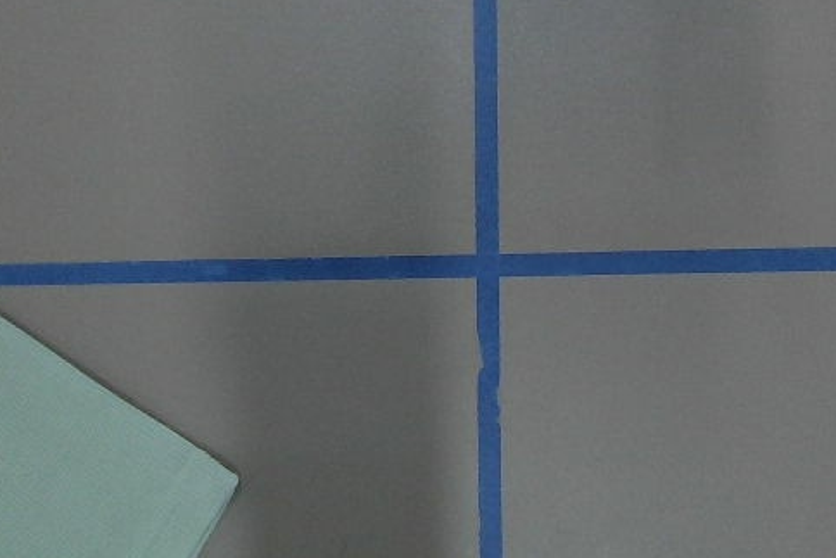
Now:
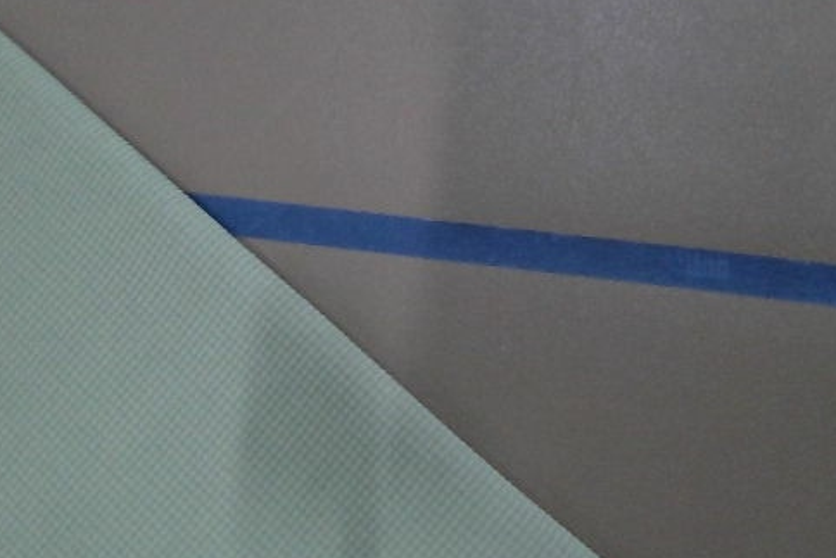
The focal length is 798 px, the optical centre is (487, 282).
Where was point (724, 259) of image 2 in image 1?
[219, 265]
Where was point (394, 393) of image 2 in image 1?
[56, 360]
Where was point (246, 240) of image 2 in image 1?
out of view
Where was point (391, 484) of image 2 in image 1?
[61, 408]
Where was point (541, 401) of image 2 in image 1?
[133, 354]
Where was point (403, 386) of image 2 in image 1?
[61, 355]
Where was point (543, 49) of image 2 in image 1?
[112, 159]
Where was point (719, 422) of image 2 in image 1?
[225, 352]
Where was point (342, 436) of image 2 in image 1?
[32, 386]
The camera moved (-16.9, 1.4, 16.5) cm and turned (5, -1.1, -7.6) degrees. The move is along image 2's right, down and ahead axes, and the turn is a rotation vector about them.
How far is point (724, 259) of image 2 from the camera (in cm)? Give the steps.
Same point in image 1: (219, 265)
Lens distortion: small
Corrected for the turn = (219, 265) rotated by (-5, 1.1, 7.6) degrees = (236, 300)
Parallax in x = 236 - 724 = -488 px
Pixels from centre = 236 - 487 = -251 px
Depth = (focal length · move right - pixels from centre · move ahead) / parallax = (798 · (-16.9) - (-251) · 16.5) / (-488) = (-13486.2 - (-4141.5)) / (-488) = -9344.7 / (-488) = 19.1 cm
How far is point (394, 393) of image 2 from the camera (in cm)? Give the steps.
Same point in image 1: (56, 360)
Lens distortion: small
Corrected for the turn = (56, 360) rotated by (-5, 1.1, 7.6) degrees = (61, 373)
Parallax in x = 61 - 394 = -333 px
Pixels from centre = 61 - 487 = -426 px
Depth = (focal length · move right - pixels from centre · move ahead) / parallax = (798 · (-16.9) - (-426) · 16.5) / (-333) = (-13486.2 - (-7029)) / (-333) = -6457.2 / (-333) = 19.4 cm
